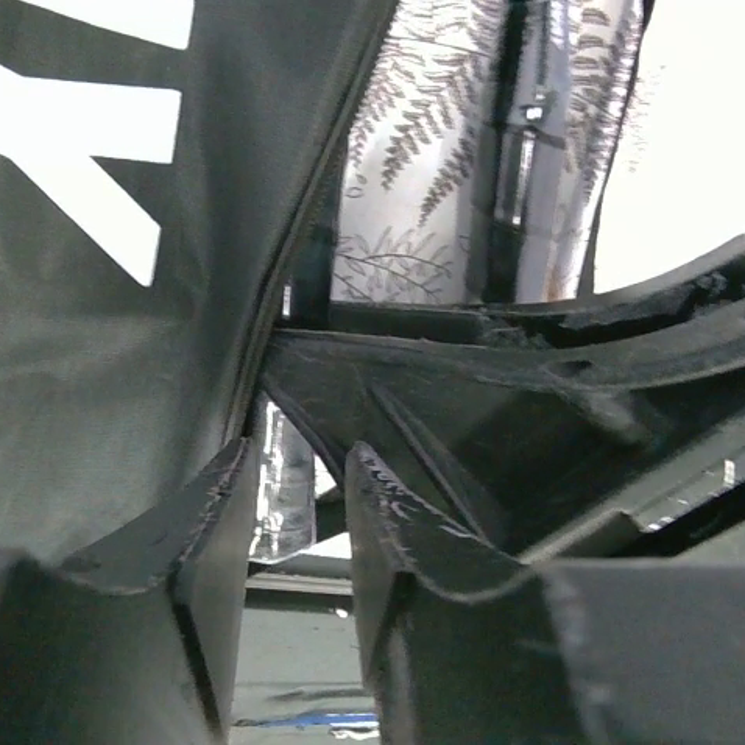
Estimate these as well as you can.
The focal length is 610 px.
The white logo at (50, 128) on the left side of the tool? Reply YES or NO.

YES.

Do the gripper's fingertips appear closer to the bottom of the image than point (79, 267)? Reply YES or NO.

YES.

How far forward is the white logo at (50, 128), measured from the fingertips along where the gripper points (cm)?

Approx. 5.8 centimeters.

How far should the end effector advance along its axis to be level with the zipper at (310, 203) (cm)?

Approx. 5.2 centimeters.

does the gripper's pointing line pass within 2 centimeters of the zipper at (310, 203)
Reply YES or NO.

NO.

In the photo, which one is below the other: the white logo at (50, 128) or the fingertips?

The fingertips.

